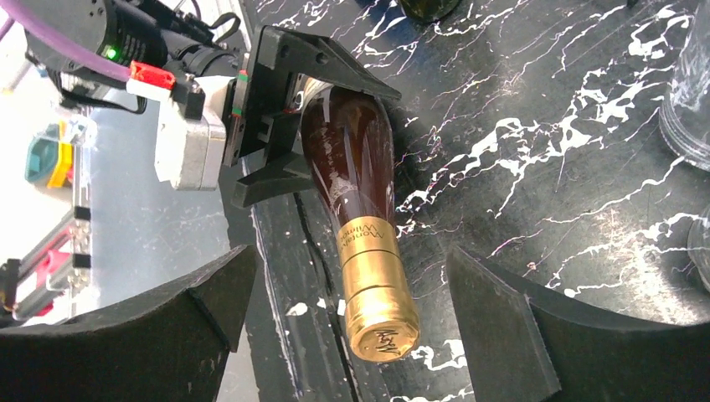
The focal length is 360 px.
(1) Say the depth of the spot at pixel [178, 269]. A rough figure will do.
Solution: Roughly 54 cm
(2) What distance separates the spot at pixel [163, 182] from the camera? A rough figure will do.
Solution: Roughly 62 cm
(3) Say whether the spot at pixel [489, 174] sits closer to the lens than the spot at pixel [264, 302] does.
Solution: Yep
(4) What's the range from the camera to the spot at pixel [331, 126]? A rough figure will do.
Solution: Roughly 25 cm
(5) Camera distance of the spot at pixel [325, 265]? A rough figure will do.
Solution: Roughly 41 cm
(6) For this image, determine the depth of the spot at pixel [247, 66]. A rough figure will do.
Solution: Roughly 23 cm
